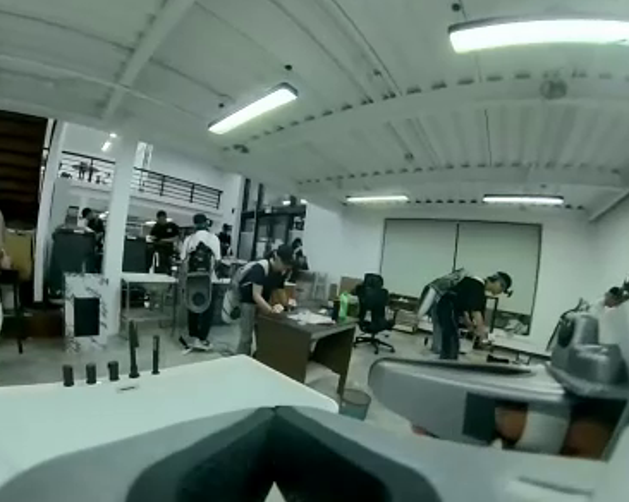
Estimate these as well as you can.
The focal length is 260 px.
1. Tell me the distance between the camera and the surface at x=195, y=344. Use m.
Around 2.80 meters
2. Tell me the distance between the camera and the surface at x=377, y=86. Use m.
Around 2.25 meters
3. Tell me the distance between the camera and the surface at x=45, y=220. Use m.
Around 2.20 meters
4. Tell me the distance between the camera and the surface at x=73, y=265. Use m.
Around 2.41 meters
5. Tell me the distance between the camera and the surface at x=229, y=105. Use m.
Around 2.69 meters
6. Tell me the distance between the camera and the surface at x=184, y=91. Use m.
Around 2.39 meters
7. For the log: distance between the surface at x=403, y=164 and the surface at x=73, y=265, in m?
Around 4.79 meters
8. Please report the distance between the lens and the surface at x=403, y=164. Use m.
Around 3.89 meters
